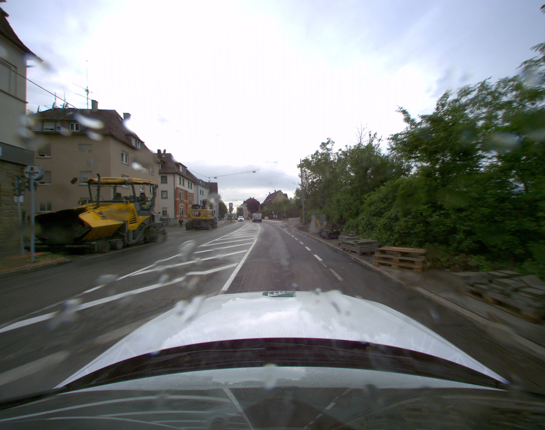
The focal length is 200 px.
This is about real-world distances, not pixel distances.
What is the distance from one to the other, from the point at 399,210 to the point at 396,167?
7.10 meters

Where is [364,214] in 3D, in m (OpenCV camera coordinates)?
(4.86, 0.05, 11.29)

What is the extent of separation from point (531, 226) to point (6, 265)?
1343cm

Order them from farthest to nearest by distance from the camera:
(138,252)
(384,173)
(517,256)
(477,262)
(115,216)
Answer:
1. (384,173)
2. (115,216)
3. (138,252)
4. (477,262)
5. (517,256)

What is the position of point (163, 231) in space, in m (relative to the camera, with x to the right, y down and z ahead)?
(-7.65, 1.20, 13.80)

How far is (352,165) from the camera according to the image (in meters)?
14.0

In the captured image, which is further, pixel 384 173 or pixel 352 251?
pixel 384 173

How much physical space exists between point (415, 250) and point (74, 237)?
40.1 ft

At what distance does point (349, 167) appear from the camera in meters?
13.9

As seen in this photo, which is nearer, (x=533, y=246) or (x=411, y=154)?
(x=533, y=246)

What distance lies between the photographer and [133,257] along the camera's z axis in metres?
7.93

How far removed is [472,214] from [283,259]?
5.08m

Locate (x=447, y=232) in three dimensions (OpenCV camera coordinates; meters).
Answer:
(4.81, 0.52, 5.74)

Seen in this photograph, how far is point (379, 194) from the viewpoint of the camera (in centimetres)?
961

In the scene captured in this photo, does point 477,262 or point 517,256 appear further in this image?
point 477,262

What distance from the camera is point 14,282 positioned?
17.0ft

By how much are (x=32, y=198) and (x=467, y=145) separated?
13.4 meters

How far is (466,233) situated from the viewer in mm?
5300

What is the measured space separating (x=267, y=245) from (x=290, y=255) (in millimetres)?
2986

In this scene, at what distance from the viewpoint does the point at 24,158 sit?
523 inches

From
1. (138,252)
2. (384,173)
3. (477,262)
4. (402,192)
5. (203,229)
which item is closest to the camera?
(477,262)

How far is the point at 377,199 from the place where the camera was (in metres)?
9.77

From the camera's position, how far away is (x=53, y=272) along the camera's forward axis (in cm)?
601
